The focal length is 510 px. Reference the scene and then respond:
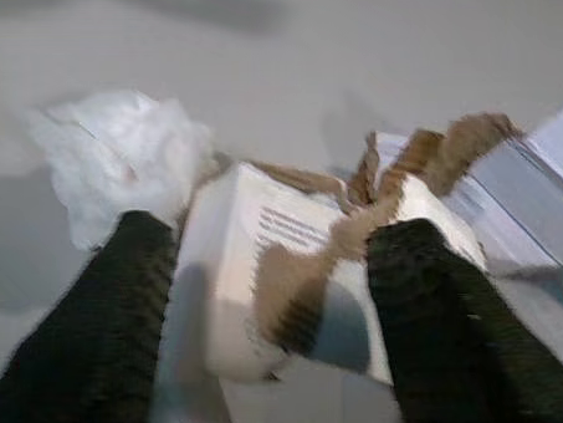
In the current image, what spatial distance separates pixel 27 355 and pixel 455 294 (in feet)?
0.197

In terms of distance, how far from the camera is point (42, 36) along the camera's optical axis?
195 mm

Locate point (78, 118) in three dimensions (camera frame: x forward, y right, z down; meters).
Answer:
(0.146, -0.060, -0.028)

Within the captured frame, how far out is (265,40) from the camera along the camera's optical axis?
244 millimetres

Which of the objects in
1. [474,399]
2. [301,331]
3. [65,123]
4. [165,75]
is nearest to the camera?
[474,399]

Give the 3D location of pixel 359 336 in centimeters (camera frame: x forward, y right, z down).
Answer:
(11.8, 1.8, 2.8)

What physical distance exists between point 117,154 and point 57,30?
0.093 m

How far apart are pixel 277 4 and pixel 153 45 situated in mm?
84

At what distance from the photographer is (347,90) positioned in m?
0.241

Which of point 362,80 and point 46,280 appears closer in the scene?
point 46,280

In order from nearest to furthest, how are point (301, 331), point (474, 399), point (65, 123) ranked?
point (474, 399) < point (301, 331) < point (65, 123)

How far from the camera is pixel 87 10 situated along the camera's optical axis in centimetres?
21.4

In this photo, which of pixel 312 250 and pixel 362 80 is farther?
pixel 362 80

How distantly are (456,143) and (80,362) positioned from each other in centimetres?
14.4

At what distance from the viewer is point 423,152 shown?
0.186 m

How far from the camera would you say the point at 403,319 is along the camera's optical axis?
0.088 m

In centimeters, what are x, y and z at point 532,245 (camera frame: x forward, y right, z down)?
(17.1, 8.1, 1.1)

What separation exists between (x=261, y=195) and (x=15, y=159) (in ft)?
0.278

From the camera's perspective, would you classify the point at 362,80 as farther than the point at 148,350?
Yes

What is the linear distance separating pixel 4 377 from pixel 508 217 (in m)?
0.156

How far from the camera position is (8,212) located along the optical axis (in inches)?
5.75

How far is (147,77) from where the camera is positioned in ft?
0.658

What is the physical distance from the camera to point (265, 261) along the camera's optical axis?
0.393ft
